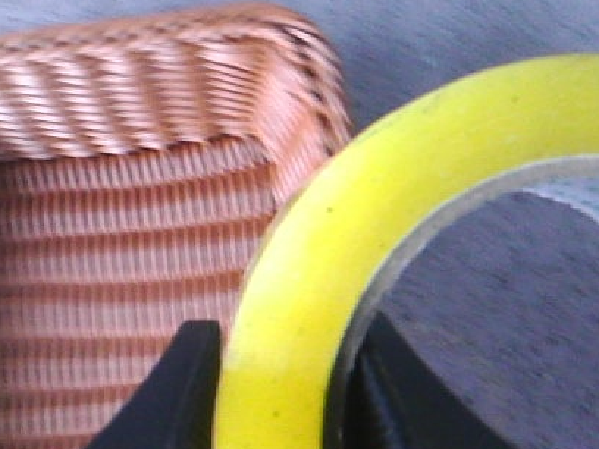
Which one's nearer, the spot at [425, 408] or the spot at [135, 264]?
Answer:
The spot at [425, 408] is closer to the camera.
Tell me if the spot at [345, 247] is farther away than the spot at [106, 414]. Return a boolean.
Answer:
False
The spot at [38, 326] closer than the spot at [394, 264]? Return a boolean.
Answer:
False
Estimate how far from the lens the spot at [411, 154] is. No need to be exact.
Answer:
About 9 cm from the camera.
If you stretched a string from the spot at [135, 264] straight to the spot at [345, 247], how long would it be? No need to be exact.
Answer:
~26 cm
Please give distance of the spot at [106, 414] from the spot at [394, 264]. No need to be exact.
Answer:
My estimate is 26 cm.
